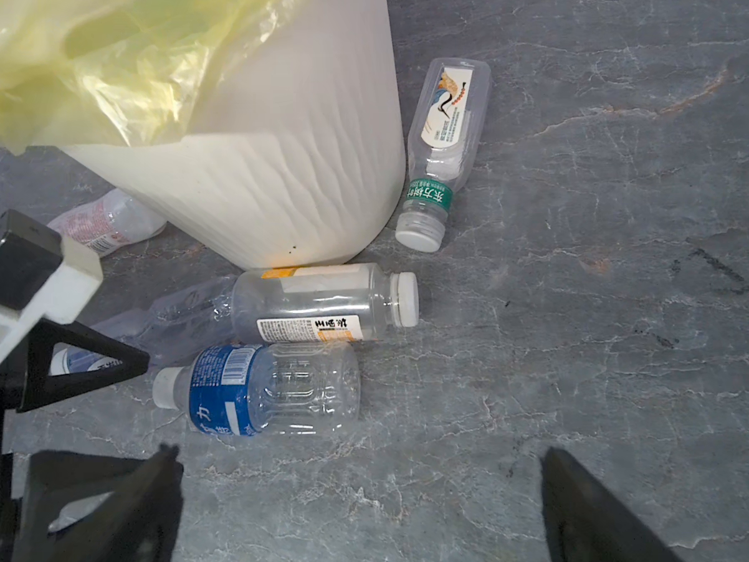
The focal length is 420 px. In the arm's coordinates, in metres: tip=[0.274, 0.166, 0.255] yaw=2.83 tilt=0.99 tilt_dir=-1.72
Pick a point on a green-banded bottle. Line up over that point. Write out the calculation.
Green-banded bottle: at (430, 197)
Going straight down, the gripper lands at: (440, 476)
Gap right in the picture: about 0.016 m, after correcting for the viewing angle (in raw pixels, the point is left of the landing spot)
Gap up in the picture: about 0.192 m
Picture right, in the arm's axes = (cos(yaw), sin(yaw)) = (cos(2.83), sin(2.83)) = (-0.952, 0.307)
Picture up, in the arm's axes = (-sin(yaw), cos(yaw)) = (-0.307, -0.952)
Move = gap right * picture right + gap up * picture up = 0.016 * (-0.952, 0.307) + 0.192 * (-0.307, -0.952) = (-0.074, -0.178) m
Target = tip + move = (0.274, 0.166) + (-0.074, -0.178) = (0.200, -0.012) m
Length of the move = sqrt((-0.074)^2 + (-0.178)^2) = 0.193 m
Lined up before the move (within 0.02 m)? 0.193 >= 0.02, so no
